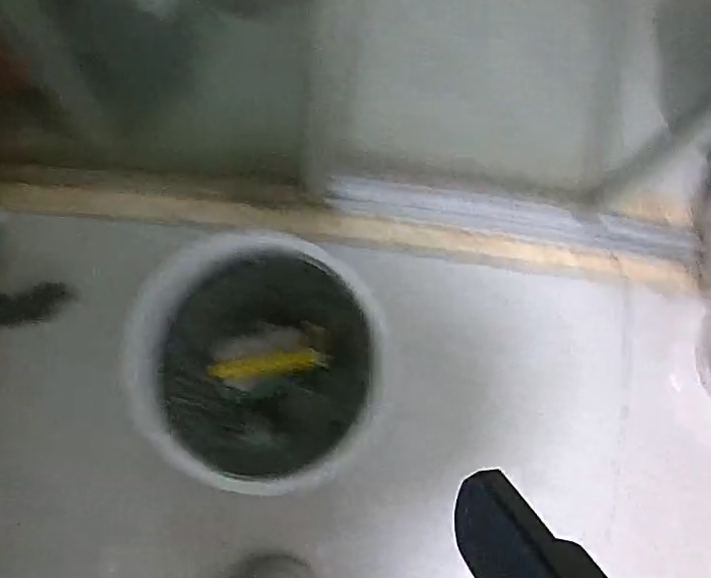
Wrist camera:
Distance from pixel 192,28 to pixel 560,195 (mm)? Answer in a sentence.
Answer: As the crow flies, pixel 560,195 to pixel 192,28 is 669 mm.
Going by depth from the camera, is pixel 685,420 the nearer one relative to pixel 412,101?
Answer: no
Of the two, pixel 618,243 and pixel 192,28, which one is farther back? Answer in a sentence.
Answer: Checking pixel 618,243 against pixel 192,28, the farther from the camera turns out to be pixel 618,243.
